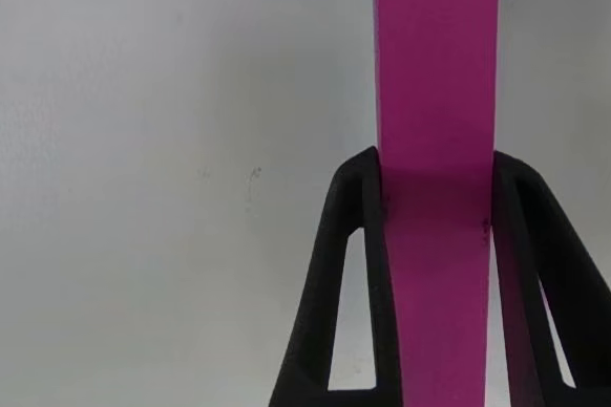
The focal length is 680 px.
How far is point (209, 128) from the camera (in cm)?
15.2
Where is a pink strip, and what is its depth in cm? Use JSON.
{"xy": [437, 40], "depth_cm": 11.3}
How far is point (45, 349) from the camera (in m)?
0.165
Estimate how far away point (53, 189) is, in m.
0.154
